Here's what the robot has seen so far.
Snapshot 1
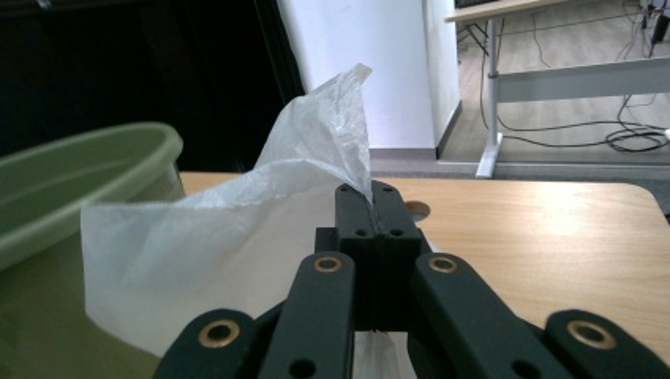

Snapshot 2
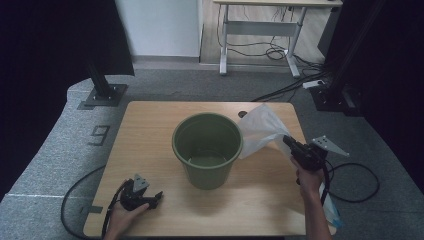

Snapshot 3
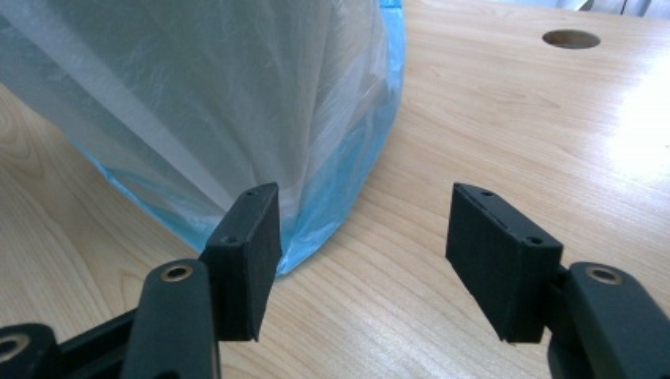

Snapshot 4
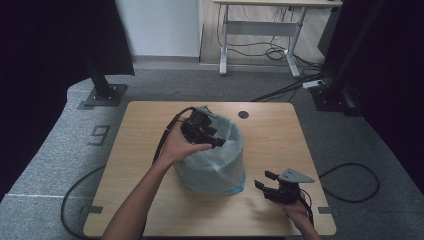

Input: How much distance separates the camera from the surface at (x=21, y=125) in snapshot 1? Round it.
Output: About 3 ft from the camera.
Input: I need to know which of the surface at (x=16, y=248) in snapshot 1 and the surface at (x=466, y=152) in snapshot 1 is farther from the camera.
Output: The surface at (x=466, y=152) in snapshot 1 is deeper.
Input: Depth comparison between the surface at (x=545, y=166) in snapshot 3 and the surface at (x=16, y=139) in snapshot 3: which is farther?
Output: The surface at (x=16, y=139) in snapshot 3 sits farther back.
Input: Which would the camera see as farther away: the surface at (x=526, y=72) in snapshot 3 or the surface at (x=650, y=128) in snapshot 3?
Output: The surface at (x=526, y=72) in snapshot 3 lies farther out.
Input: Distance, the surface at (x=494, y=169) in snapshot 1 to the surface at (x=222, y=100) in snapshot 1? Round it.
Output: Roughly 4 ft.
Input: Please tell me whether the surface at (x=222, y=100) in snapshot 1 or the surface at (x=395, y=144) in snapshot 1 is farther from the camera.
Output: The farther one is the surface at (x=395, y=144) in snapshot 1.
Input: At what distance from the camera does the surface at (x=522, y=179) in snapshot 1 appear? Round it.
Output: The depth is 5 ft.
